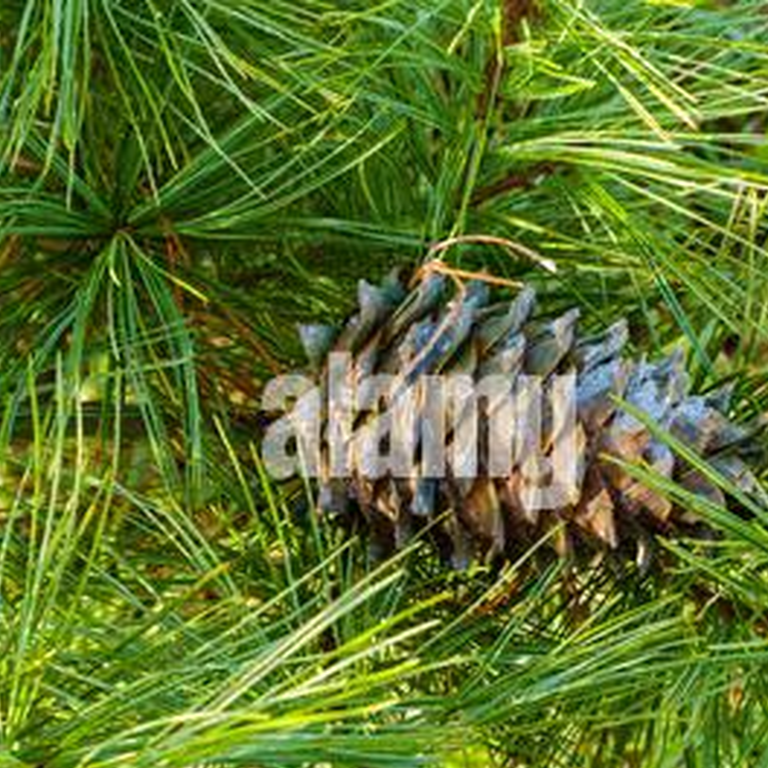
Am I right that the pine cone at (533, 466) is wider than 100mm? Write 1 for yes and 0 for no.
Answer:
0
Report the longest visible dimension of the pine cone at (533, 466). (Unit: millimetres) No need to be exact.
Answer:
Approx. 125mm.
